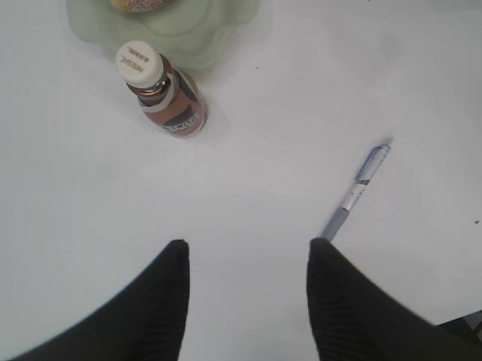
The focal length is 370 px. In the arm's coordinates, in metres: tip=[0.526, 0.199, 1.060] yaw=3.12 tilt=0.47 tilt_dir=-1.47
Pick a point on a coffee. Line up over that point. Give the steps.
Coffee: at (166, 98)
Where the gripper would land: (260, 223)
Error right in the image ~ -0.078 m
Error up in the image ~ 0.108 m
Image right, in the arm's axes = (cos(yaw), sin(yaw)) = (cos(3.12), sin(3.12)) = (-1.000, 0.022)
Image up, in the arm's axes = (-sin(yaw), cos(yaw)) = (-0.022, -1.000)
Move = error right * image right + error up * image up = -0.078 * (-1.000, 0.022) + 0.108 * (-0.022, -1.000) = (0.076, -0.110) m
New position = tip + move = (0.526, 0.199) + (0.076, -0.110) = (0.602, 0.089) m
Distance to move = sqrt(0.076**2 + (-0.110)**2) = 0.134 m
Lined up before moving (within 0.02 m)? 0.134 >= 0.02, so no
